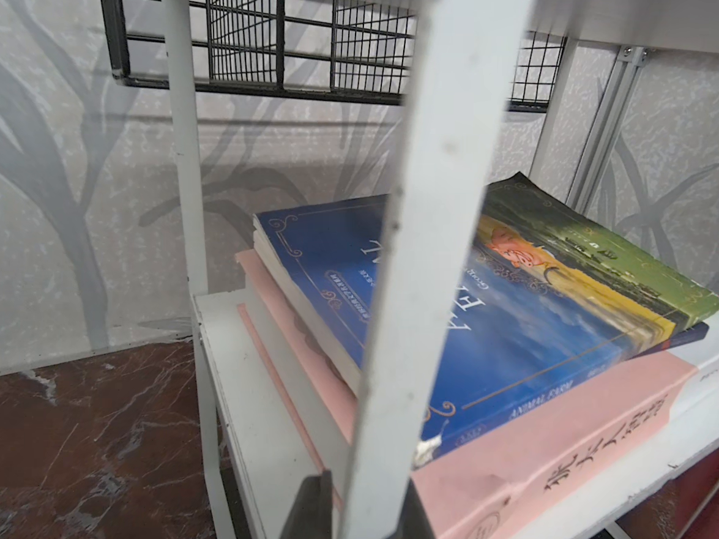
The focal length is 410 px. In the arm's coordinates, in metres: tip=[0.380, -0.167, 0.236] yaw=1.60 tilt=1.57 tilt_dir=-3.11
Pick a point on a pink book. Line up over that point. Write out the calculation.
Pink book: pixel (493, 484)
Where the gripper would land: below the image
Error right in the image ≈ 0.049 m
Error up in the image ≈ 0.026 m
Image right, in the arm's axes = (cos(yaw), sin(yaw)) = (cos(1.60), sin(1.60)) = (-0.029, 1.000)
Image up, in the arm's axes = (-sin(yaw), cos(yaw)) = (-1.000, -0.029)
Move = error right × image right + error up × image up = 0.049 × (-0.029, 1.000) + 0.026 × (-1.000, -0.029) = (-0.027, 0.048) m
New position = tip + move = (0.380, -0.167) + (-0.027, 0.048) = (0.353, -0.119) m
Length of the move = √((-0.027)² + 0.048²) = 0.055 m
Lined up before the move (within 0.02 m)? 0.055 ≥ 0.02, so no
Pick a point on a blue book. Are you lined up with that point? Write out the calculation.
Blue book: pixel (566, 300)
Where the gripper would land: below the image
Error right in the image ≈ 0.106 m
Error up in the image ≈ 0.110 m
Image right, in the arm's axes = (cos(yaw), sin(yaw)) = (cos(1.60), sin(1.60)) = (-0.029, 1.000)
Image up, in the arm's axes = (-sin(yaw), cos(yaw)) = (-1.000, -0.029)
Move = error right × image right + error up × image up = 0.106 × (-0.029, 1.000) + 0.110 × (-1.000, -0.029) = (-0.113, 0.103) m
New position = tip + move = (0.380, -0.167) + (-0.113, 0.103) = (0.267, -0.064) m
Length of the move = √((-0.113)² + 0.103²) = 0.153 m
Lined up (within 0.02 m)? 0.153 ≥ 0.02, so no
